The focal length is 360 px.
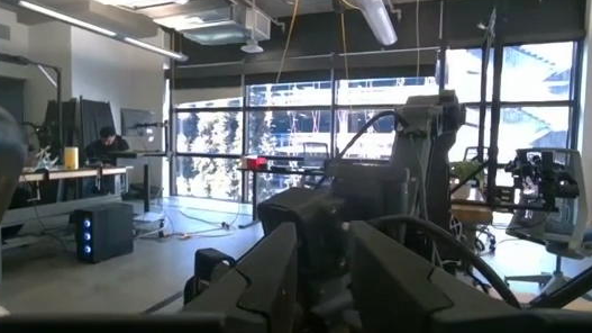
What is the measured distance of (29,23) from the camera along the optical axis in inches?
183.02

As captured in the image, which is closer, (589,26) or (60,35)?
(589,26)

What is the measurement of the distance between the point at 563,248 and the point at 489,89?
7.606 feet

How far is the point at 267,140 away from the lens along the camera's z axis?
5334 millimetres

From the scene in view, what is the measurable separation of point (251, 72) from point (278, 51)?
0.513 metres

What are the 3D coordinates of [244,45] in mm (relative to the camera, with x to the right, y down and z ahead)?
(-751, -1752, 5261)

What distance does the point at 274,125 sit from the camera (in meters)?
5.299

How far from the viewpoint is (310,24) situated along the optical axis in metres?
5.116

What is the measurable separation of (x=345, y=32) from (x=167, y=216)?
11.444 feet

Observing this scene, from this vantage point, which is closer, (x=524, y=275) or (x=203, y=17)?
(x=524, y=275)

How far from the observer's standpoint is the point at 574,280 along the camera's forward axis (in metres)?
0.585

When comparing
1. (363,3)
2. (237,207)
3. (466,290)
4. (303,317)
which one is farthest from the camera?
(237,207)

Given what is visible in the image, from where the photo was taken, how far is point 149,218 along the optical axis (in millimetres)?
4739

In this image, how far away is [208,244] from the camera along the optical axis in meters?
3.981

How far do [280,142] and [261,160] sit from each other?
1.340 ft

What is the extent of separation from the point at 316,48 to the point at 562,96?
3040 millimetres

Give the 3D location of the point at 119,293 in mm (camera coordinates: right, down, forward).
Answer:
(-1364, 977, 2781)

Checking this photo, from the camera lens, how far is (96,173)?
3.382 metres

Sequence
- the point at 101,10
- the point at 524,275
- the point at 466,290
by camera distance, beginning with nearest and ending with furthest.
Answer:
the point at 466,290 < the point at 524,275 < the point at 101,10

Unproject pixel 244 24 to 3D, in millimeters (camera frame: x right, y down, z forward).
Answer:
(-676, -1856, 4730)

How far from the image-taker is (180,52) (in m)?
5.681

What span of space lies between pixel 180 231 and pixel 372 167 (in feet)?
14.476

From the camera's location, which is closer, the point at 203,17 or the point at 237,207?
the point at 203,17
